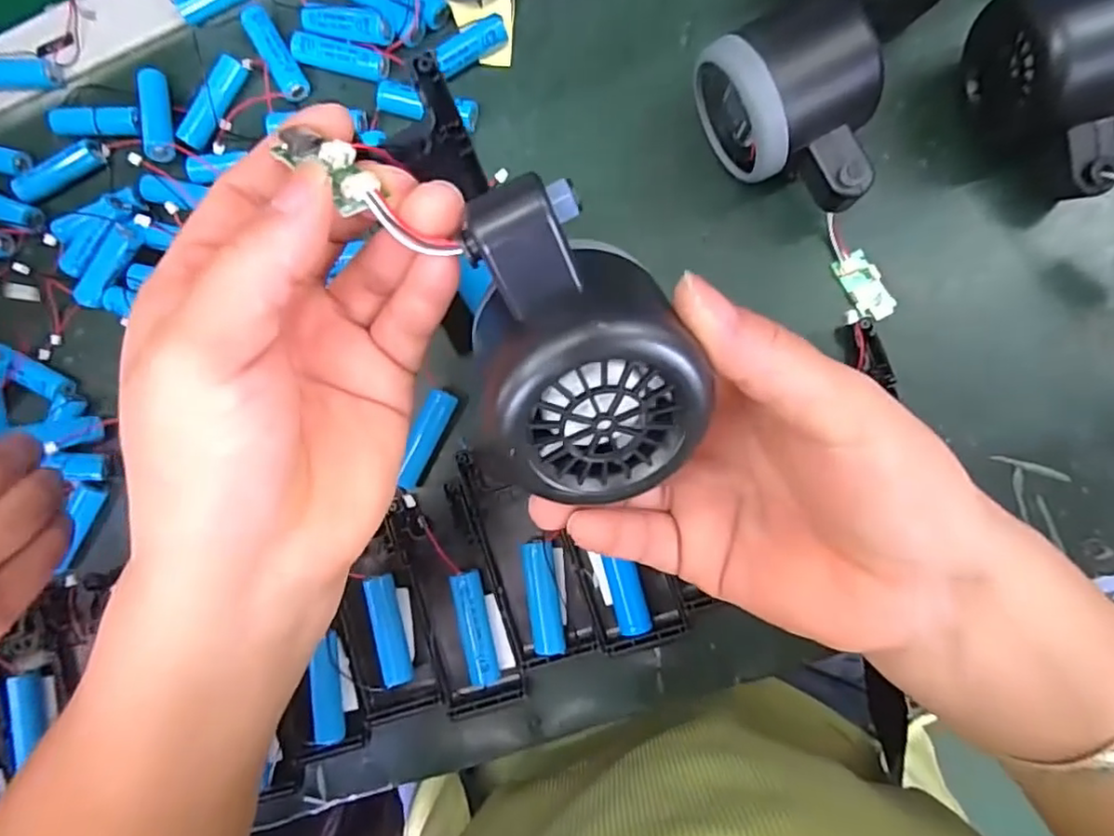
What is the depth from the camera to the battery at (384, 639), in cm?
29.8
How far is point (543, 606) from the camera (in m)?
0.282
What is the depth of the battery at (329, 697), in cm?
30.1
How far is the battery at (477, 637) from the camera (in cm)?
29.3
